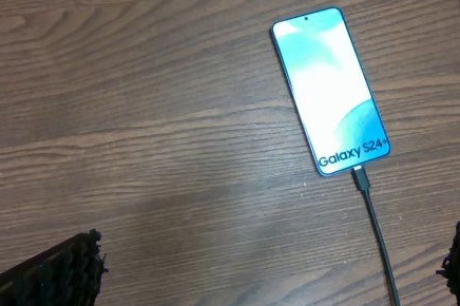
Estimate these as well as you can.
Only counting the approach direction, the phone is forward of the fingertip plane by 24 cm.
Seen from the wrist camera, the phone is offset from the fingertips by 7 cm to the right.
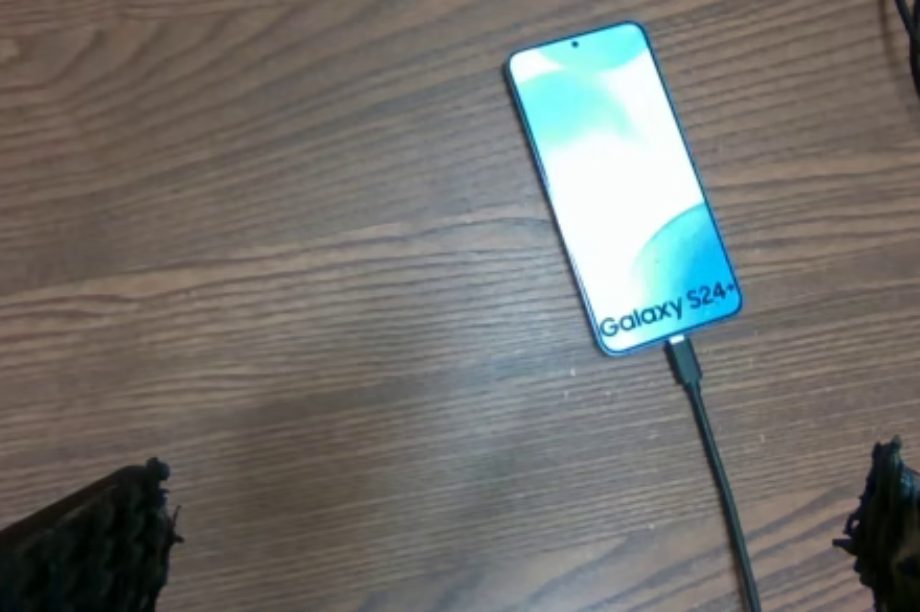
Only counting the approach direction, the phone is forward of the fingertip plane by 24 cm.
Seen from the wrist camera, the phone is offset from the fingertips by 7 cm to the right.
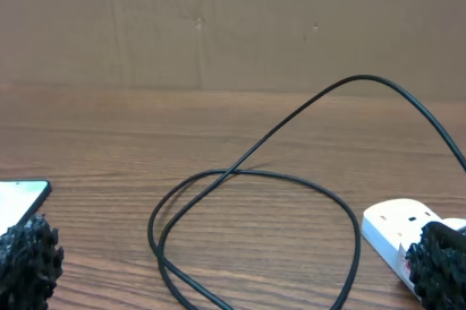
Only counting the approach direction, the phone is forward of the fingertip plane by 23 cm.
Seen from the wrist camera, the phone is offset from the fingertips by 24 cm to the left.
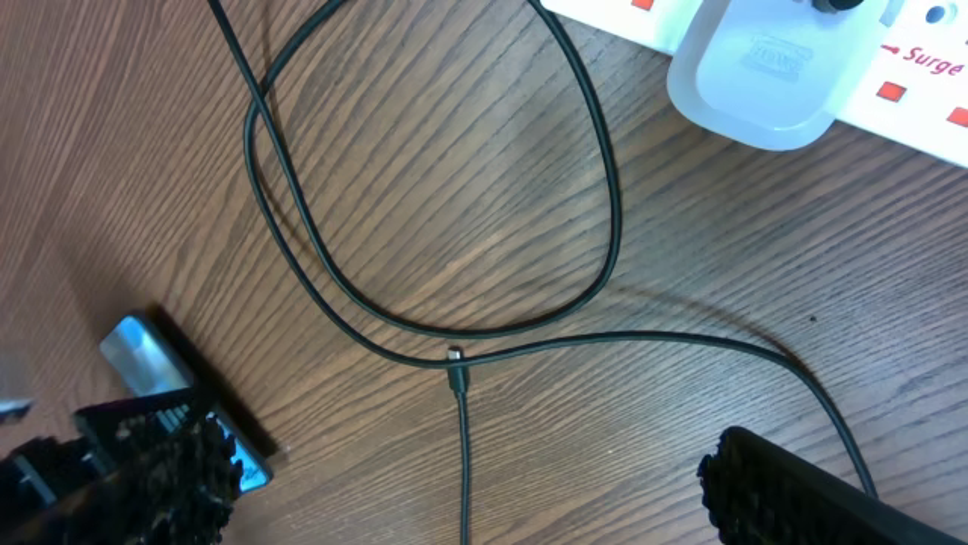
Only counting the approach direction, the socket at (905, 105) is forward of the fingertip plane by 9 cm.
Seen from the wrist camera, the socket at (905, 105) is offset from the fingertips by 14 cm to the right.
